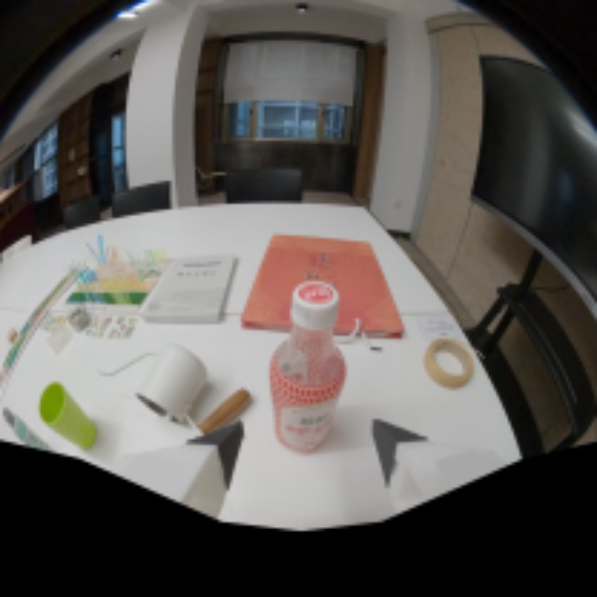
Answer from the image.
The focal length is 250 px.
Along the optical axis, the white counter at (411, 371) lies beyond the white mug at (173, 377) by 11 centimeters.
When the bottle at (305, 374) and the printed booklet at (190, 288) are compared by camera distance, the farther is the printed booklet.
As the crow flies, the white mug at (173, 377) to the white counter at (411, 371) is 36 centimeters.
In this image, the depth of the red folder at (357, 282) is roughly 54 centimeters.
